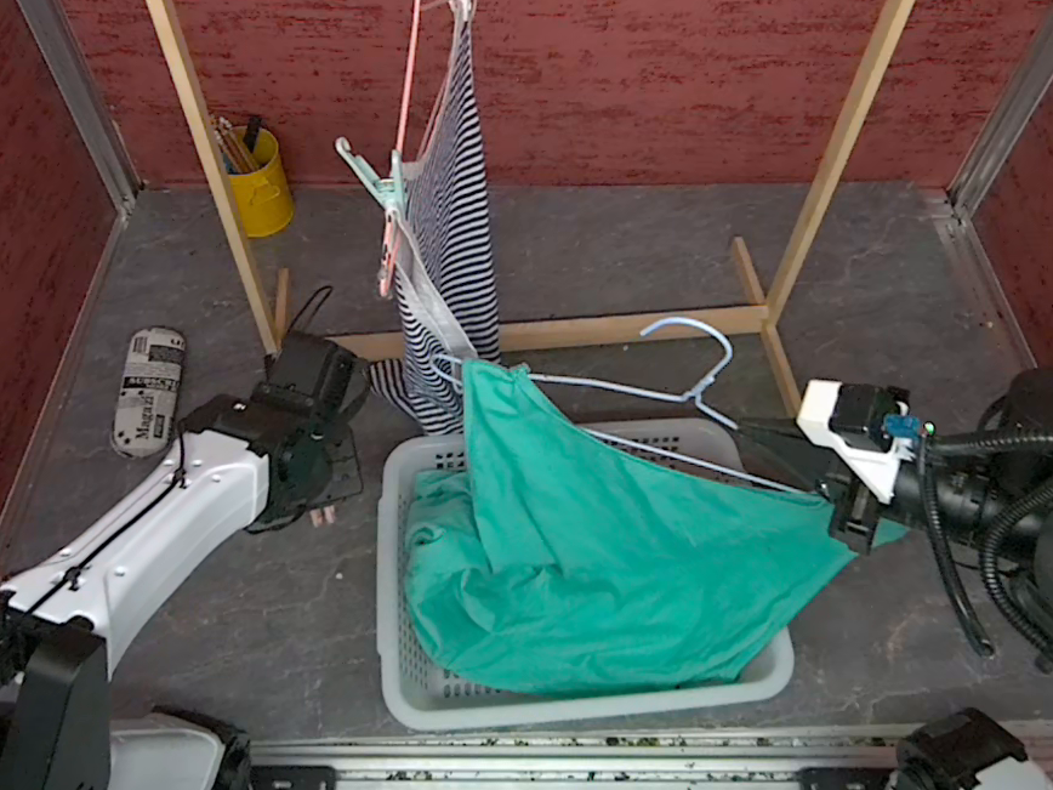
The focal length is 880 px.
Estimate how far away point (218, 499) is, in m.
0.556
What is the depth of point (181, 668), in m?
0.835
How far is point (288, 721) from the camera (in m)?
0.806
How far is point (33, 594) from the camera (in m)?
0.453
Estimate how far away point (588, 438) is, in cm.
70.7
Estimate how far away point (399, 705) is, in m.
0.720
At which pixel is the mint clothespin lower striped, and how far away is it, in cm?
(391, 192), 60.7 cm
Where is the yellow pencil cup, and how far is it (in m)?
(265, 209), 1.133 m
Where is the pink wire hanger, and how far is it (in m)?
(386, 261), 0.592 m
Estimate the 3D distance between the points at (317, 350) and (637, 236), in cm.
60.1
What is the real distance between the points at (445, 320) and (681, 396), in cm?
21.6
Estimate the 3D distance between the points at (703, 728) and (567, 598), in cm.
17.1
